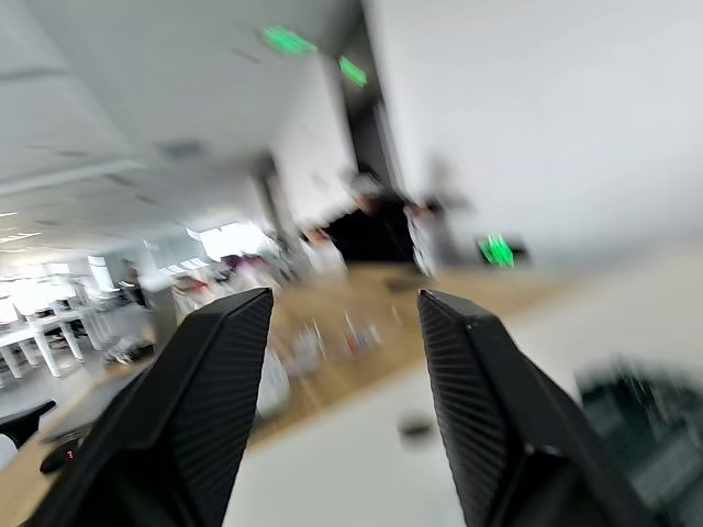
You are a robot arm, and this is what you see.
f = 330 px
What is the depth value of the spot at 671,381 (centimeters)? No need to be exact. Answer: The spot at 671,381 sits about 33 cm away.
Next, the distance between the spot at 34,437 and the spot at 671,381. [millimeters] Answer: Around 1168 mm, point to point.
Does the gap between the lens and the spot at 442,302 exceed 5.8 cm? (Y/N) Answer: Y.
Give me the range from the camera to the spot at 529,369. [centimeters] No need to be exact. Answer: About 6 cm.
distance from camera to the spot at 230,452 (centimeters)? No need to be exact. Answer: The camera is 7 cm from the spot at 230,452.
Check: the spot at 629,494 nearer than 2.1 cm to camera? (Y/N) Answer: N.
